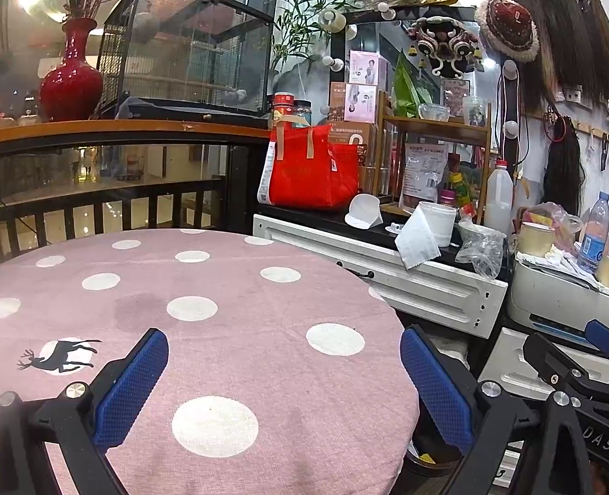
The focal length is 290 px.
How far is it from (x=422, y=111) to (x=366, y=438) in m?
0.901

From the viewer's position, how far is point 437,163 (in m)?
0.793

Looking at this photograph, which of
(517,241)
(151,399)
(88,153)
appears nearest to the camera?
(151,399)

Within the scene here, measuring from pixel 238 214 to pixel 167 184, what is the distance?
1.345ft

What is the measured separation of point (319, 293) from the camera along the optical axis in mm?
459

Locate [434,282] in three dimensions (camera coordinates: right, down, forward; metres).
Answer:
(0.316, 0.083, 0.649)

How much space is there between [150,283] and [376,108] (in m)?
0.912

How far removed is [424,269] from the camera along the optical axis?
658 mm

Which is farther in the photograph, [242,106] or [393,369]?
[242,106]

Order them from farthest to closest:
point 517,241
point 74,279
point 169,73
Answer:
point 169,73 → point 517,241 → point 74,279

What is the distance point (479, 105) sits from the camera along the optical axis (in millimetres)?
640

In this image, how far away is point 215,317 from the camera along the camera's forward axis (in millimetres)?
359

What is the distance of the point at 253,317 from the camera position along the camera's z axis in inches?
14.63

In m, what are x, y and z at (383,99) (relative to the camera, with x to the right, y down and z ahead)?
(0.248, -0.449, 0.779)

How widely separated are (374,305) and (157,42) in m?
0.944

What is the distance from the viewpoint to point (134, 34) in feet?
1.868

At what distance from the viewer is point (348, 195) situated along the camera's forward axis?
2.960ft

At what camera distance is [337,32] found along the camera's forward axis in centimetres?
99.6

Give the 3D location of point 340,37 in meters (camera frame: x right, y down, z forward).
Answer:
(0.170, -0.909, 1.010)

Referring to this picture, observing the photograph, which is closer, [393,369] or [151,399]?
[151,399]

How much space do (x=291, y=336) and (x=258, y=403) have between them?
117mm

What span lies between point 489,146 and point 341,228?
1.614 ft

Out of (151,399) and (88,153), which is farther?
(88,153)
